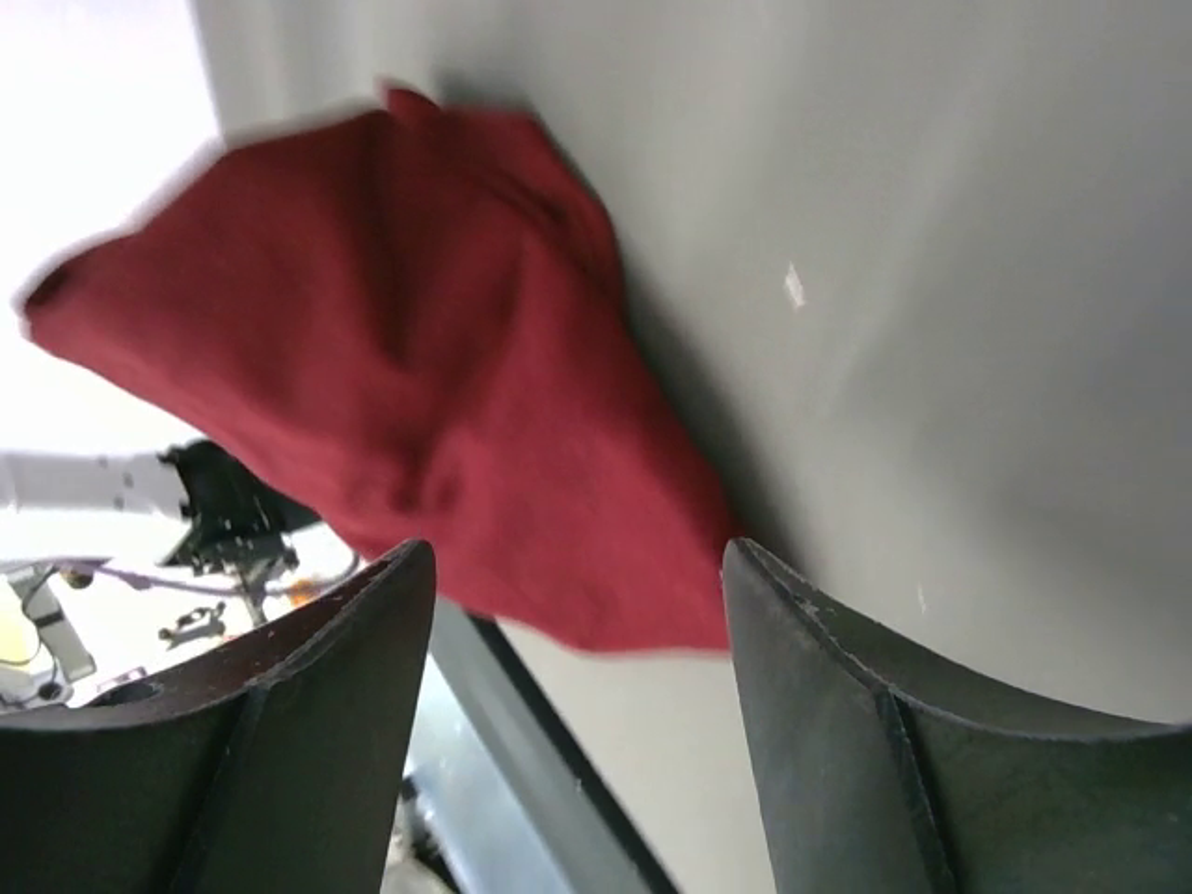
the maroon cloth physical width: 18.3 centimetres.
